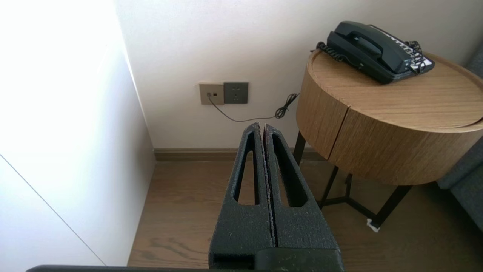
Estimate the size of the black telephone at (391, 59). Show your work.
True span ~ 24.1 cm
Edges: (328, 36), (426, 72)
Apparent span = sqrt((426 - 328)**2 + (72 - 36)**2) = 104 px
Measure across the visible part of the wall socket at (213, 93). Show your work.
True span ~ 8.8 cm
Edges: (200, 94), (223, 93)
Apparent span = sqrt((223 - 200)**2 + (94 - 93)**2) = 23 px
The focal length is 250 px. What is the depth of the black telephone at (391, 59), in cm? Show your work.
Distance = focal length * true span / apparent span = 250 * 24.1 / 104 = 57.9 cm
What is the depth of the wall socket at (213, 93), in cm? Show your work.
Distance = focal length * true span / apparent span = 250 * 8.8 / 23 = 95.7 cm
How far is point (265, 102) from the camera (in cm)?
96.0
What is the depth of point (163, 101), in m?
0.949
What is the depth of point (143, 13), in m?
0.726
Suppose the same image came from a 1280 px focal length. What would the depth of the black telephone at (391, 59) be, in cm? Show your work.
Distance = focal length * true span / apparent span = 1280 * 24.1 / 104 = 296.6 cm
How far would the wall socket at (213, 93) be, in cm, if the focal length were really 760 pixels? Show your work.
Distance = focal length * true span / apparent span = 760 * 8.8 / 23 = 290.8 cm
